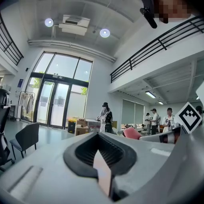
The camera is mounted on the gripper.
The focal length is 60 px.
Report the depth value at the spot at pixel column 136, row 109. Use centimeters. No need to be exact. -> About 457 cm
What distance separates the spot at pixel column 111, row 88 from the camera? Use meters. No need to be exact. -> About 3.16 m
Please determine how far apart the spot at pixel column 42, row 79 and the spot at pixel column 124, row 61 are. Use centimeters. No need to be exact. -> About 440 cm
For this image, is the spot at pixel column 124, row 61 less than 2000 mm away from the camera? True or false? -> False
